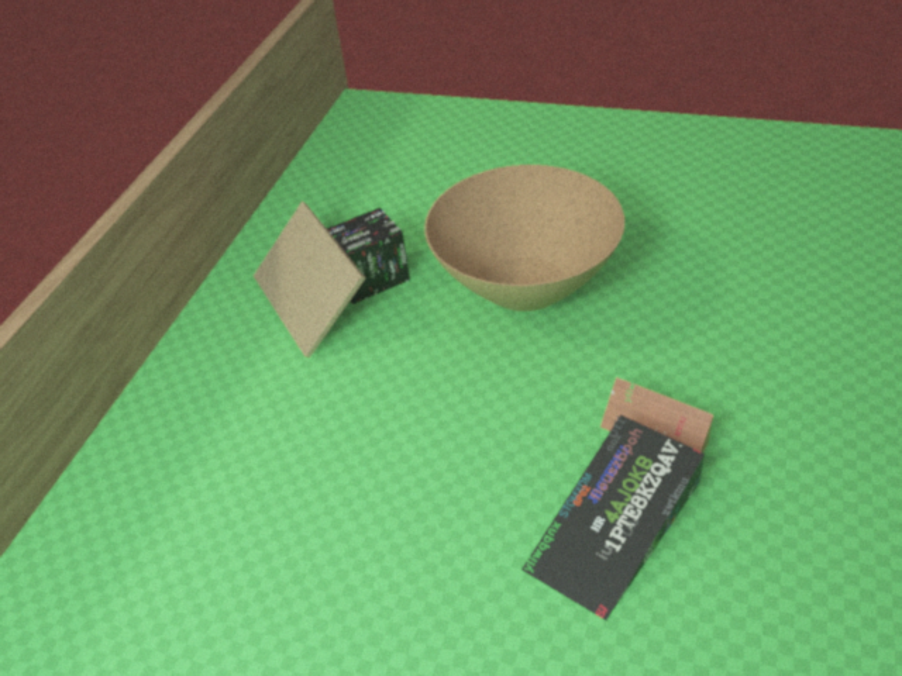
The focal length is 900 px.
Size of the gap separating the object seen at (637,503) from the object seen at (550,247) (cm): 15.7
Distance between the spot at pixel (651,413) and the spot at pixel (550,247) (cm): 29.3
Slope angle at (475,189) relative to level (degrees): 66
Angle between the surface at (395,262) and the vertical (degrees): 0
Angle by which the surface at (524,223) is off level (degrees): 52
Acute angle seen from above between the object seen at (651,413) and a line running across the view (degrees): 34
